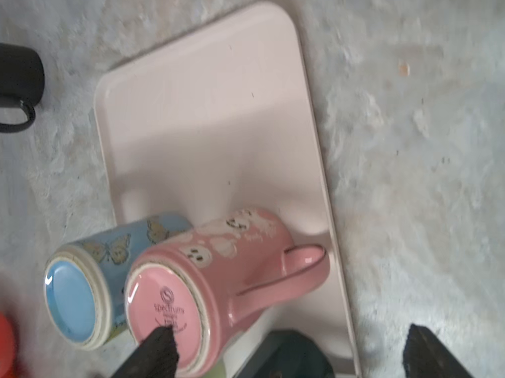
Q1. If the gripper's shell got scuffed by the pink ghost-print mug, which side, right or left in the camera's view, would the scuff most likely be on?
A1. left

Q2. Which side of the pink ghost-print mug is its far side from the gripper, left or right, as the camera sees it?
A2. left

